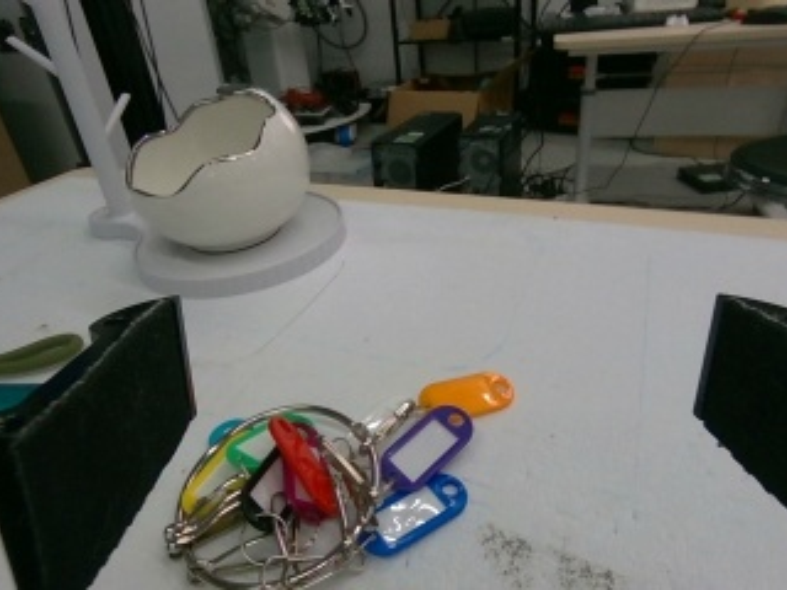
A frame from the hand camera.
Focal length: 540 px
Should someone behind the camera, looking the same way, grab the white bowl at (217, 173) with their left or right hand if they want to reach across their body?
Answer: right
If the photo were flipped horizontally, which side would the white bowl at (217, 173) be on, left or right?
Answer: right
